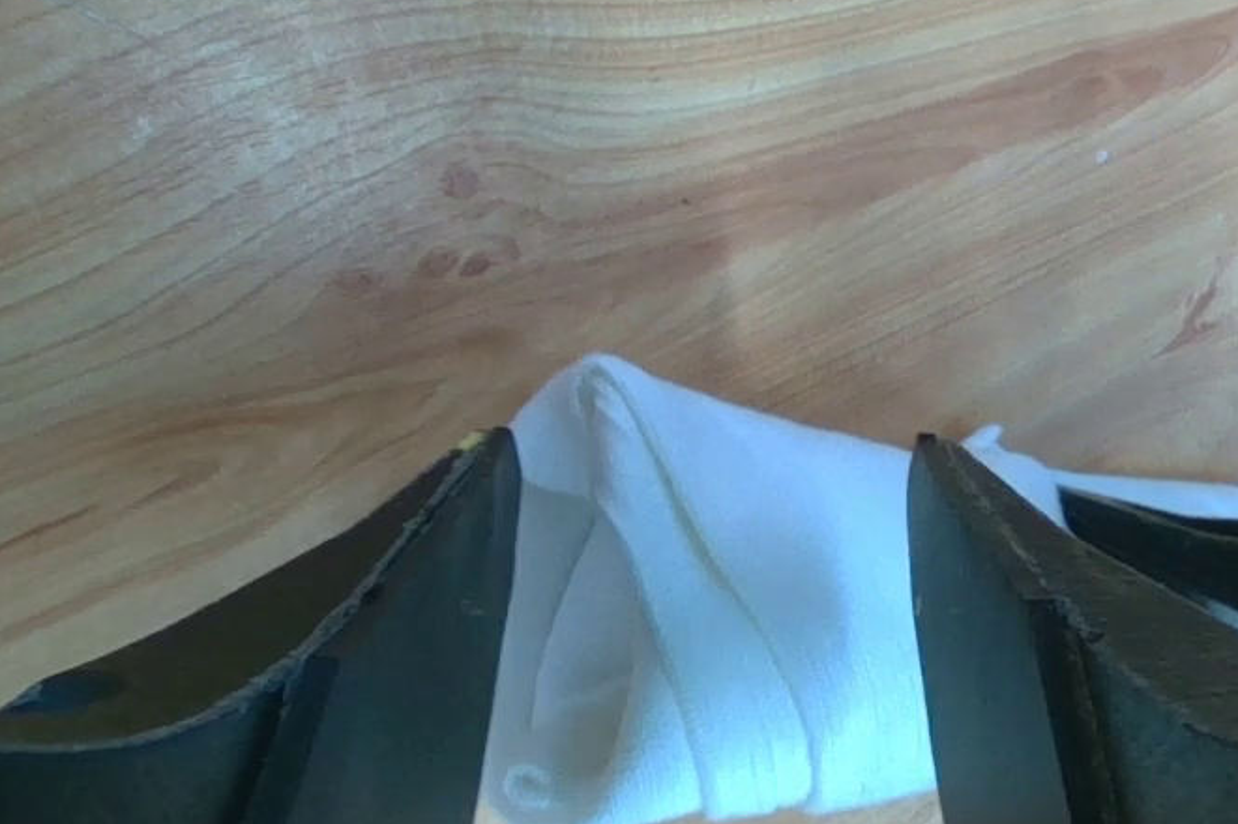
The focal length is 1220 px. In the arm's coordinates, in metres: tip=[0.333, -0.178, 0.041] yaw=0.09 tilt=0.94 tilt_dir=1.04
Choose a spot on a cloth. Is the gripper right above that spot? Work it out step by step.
Cloth: at (707, 682)
Going straight down, the gripper lands at: (649, 445)
Offset right in the image ≈ 0.001 m
Offset up in the image ≈ -0.030 m
Image right, in the arm's axes = (cos(yaw), sin(yaw)) = (cos(0.09), sin(0.09)) = (0.996, 0.090)
Image up, in the arm's axes = (-sin(yaw), cos(yaw)) = (-0.090, 0.996)
Move = offset right * image right + offset up * image up = 0.001 * (0.996, 0.090) + (-0.030) * (-0.090, 0.996) = (0.004, -0.030) m
Goal = tip + move = (0.333, -0.178) + (0.004, -0.030) = (0.337, -0.208) m
Length of the move = sqrt(0.004^2 + (-0.030)^2) = 0.030 m
Lined up (within 0.02 m)? 0.030 >= 0.02, so no
